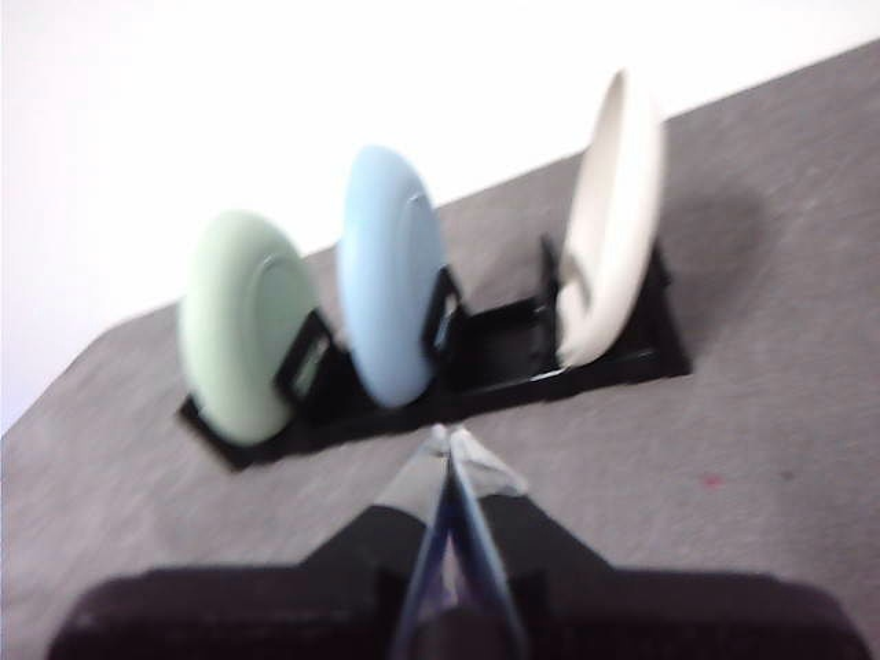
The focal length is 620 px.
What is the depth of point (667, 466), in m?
0.36
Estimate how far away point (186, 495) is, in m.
0.56
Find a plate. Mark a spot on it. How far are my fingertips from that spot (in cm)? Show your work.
Where the fingertips would meet: at (450, 447), depth ~ 13.4 cm
Plate: at (249, 299), depth ~ 45.9 cm
Forward = object depth - fingertip depth = 45.9 - 13.4 = 32.5 cm
Right of the fingertips ~ -14.9 cm
Down from the fingertips ~ -4.7 cm
Distance = sqrt(forward**2 + right**2 + down**2) = sqrt(32.5**2 + (-14.9)**2 + (-4.7)**2) = 36.1 cm
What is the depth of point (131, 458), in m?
0.66
